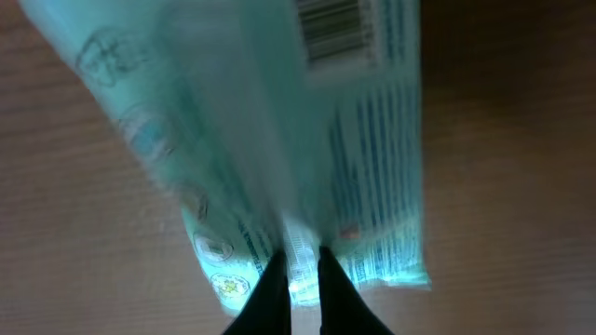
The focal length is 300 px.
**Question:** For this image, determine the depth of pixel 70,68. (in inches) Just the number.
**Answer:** 3.6

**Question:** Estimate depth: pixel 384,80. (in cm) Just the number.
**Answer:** 9.0

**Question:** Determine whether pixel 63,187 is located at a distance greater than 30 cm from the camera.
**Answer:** No.

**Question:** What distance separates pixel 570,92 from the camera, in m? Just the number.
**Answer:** 0.092

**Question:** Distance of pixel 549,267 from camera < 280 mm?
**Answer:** Yes.

